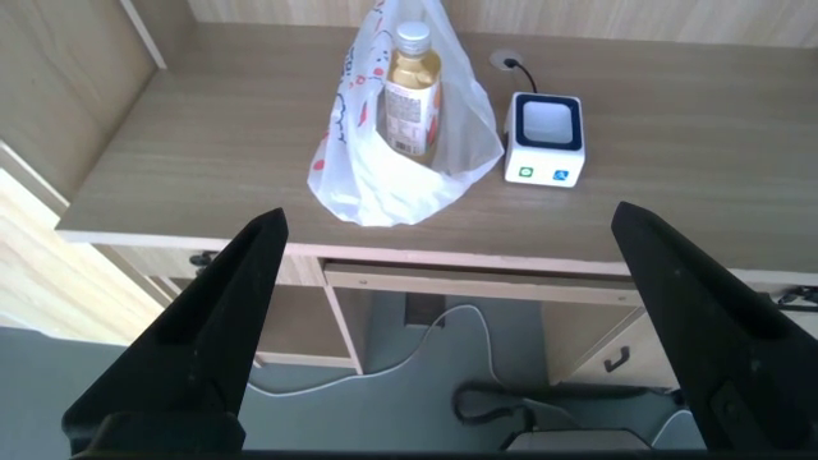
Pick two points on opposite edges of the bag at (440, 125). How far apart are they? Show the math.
Actual size ≈ 21.6 cm
Edges: (338, 93), (501, 145)
Apparent size = √((501 - 338)² + (145 - 93)²) = 171 px
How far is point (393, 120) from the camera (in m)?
0.540
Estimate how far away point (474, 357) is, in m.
1.158
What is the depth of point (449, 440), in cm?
104.4
